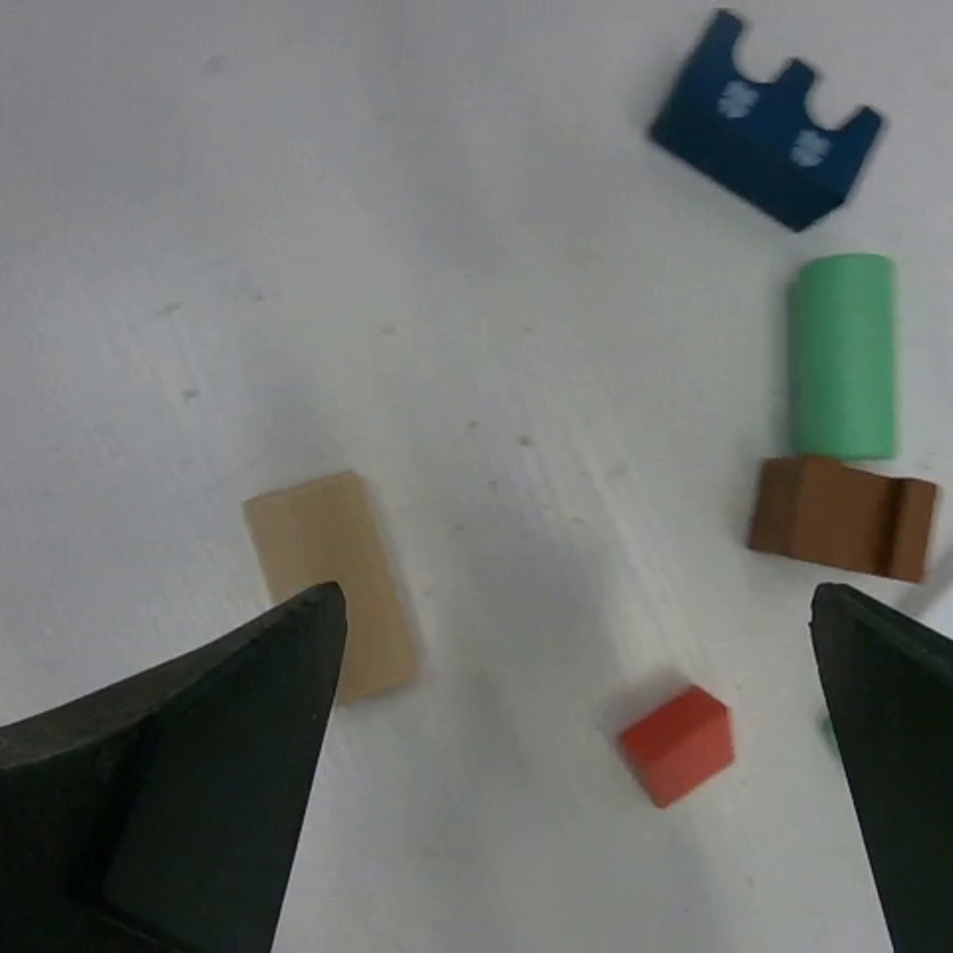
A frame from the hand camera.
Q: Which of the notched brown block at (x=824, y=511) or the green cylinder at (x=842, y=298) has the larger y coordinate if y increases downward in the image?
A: the notched brown block
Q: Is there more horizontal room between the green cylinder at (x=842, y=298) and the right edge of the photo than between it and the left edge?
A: no
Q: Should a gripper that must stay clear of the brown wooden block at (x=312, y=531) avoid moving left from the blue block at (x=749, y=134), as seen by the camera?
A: yes
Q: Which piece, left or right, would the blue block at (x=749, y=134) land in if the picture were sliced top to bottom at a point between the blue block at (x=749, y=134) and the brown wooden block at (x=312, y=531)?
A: right
